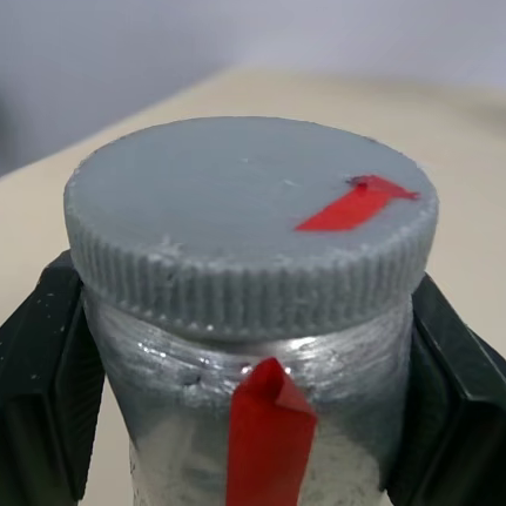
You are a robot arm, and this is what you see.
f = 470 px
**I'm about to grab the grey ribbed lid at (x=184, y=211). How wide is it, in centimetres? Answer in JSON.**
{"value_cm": 4.7}

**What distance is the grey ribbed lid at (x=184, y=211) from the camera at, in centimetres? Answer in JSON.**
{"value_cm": 5.8}

